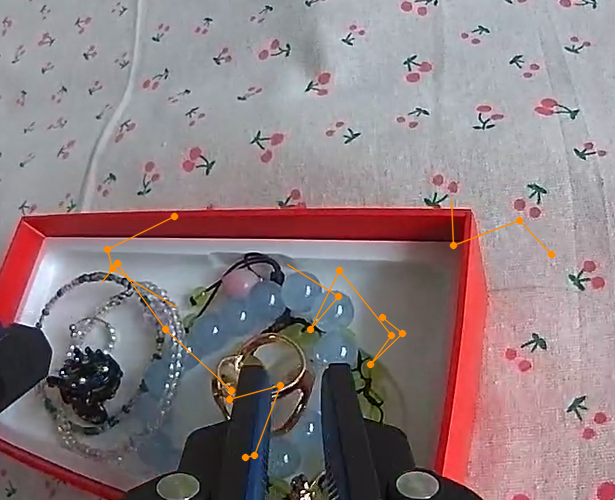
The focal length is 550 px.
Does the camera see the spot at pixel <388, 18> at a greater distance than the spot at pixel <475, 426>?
yes
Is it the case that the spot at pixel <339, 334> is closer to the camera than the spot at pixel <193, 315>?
yes
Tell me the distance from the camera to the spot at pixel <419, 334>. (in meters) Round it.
0.14 meters
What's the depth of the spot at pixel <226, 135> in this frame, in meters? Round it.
0.24 meters
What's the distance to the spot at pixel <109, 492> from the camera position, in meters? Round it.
0.14 meters
